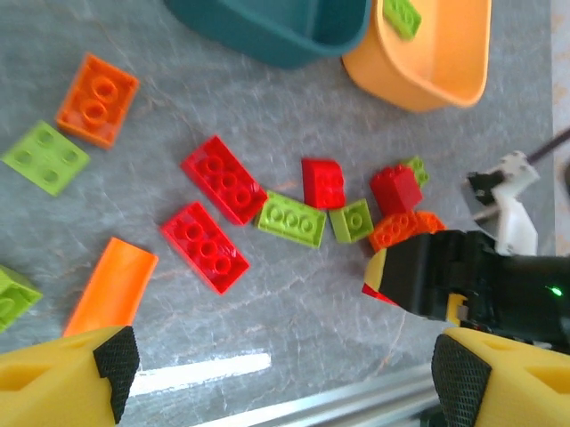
[request] Does `assert z(the lime square brick at (x=44, y=156)) >= z(the lime oblong brick at (x=288, y=218))` pass, with z the distance along the camera's optical axis?
[reply] no
[request] If you stood where the camera is, facing the same way, which way, left or right, would you turn your head to look straight at the orange brick at (x=101, y=92)?
[reply] left
[request] Measuring sideways from the orange brick at (x=101, y=92), which edge of the frame, left or right, could a ruler reach in the shortest distance?
[reply] left
[request] Turned upside down by a half turn, would the image show the lime square brick at (x=44, y=156) in its right half?
[reply] yes
[request] Which side of the image is free of the lime square brick at (x=44, y=156), left or right?
[reply] right
